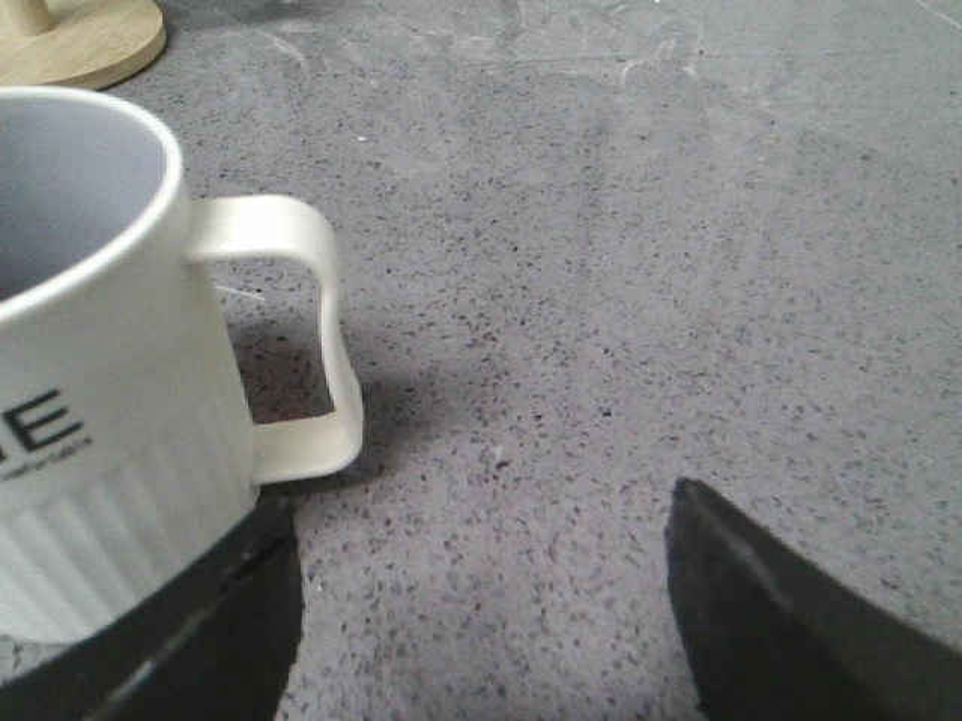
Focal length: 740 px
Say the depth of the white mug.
5.4 inches

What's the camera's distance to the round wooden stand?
14.5 inches

